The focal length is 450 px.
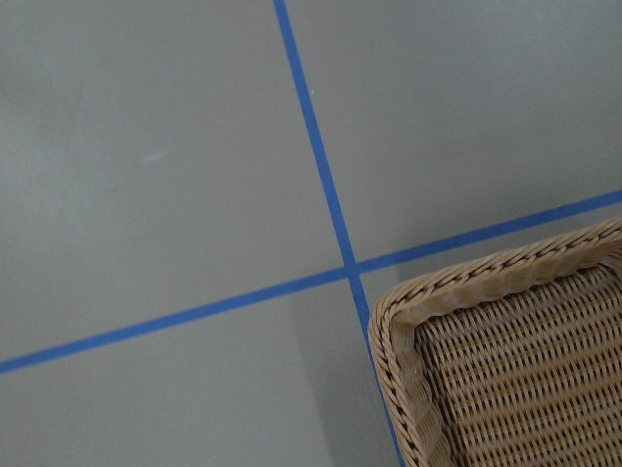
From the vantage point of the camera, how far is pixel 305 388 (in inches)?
14.84

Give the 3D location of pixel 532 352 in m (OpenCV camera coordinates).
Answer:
(0.171, 0.092, 0.351)

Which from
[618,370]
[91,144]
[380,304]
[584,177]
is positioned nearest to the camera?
[380,304]

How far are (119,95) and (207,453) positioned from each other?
0.325m

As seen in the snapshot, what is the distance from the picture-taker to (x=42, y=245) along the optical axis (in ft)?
1.337

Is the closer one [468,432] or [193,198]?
[468,432]

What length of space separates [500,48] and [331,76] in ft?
0.495

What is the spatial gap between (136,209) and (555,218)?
1.188 ft

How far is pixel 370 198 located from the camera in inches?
15.50

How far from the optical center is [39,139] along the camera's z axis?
1.380ft

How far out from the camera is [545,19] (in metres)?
0.404

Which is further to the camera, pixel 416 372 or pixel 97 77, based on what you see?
pixel 97 77

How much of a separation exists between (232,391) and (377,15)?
35.6 cm

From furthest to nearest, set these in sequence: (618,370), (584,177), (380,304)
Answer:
(584,177)
(618,370)
(380,304)

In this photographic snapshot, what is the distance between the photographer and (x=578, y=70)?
39.6 centimetres

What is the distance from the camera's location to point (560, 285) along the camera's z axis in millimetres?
359

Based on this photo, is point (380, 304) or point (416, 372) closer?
point (380, 304)

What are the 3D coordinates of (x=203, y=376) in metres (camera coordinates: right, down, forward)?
(-0.091, 0.120, 0.384)

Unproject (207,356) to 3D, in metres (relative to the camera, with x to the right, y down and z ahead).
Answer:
(-0.088, 0.104, 0.386)

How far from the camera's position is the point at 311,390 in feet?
1.234

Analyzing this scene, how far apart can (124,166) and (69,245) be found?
3.40 inches

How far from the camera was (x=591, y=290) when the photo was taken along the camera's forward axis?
1.165 feet

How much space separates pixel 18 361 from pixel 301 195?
287mm
